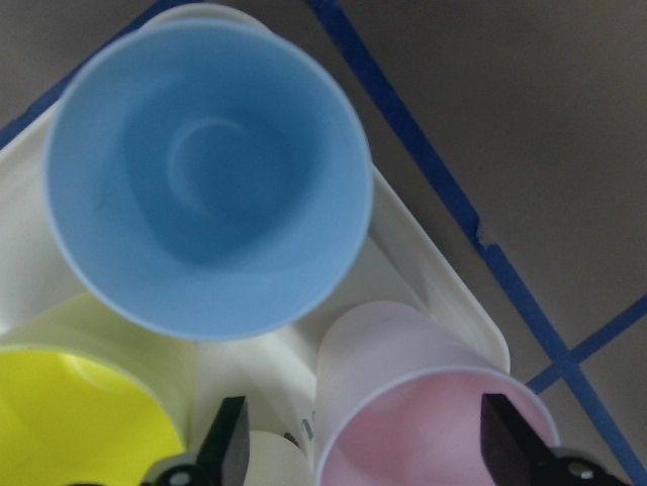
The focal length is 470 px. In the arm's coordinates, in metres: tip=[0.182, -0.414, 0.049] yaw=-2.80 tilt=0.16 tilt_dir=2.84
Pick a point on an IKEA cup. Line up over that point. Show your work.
IKEA cup: pixel (430, 415)
Spot straight below the gripper: (338, 344)
Offset right in the image ≈ 0.038 m
Offset up in the image ≈ -0.030 m
Image right, in the arm's axes = (cos(yaw), sin(yaw)) = (cos(-2.80), sin(-2.80)) = (-0.942, -0.335)
Image up, in the arm's axes = (-sin(yaw), cos(yaw)) = (0.335, -0.942)
Move = offset right · image right + offset up · image up = 0.038 · (-0.942, -0.335) + (-0.030) · (0.335, -0.942) = (-0.046, 0.016) m
Goal = tip + move = (0.182, -0.414) + (-0.046, 0.016) = (0.136, -0.398) m
Distance to move = √((-0.046)² + 0.016²) = 0.049 m
Lined up before moving (within 0.02 m)? 0.049 ≥ 0.02, so no
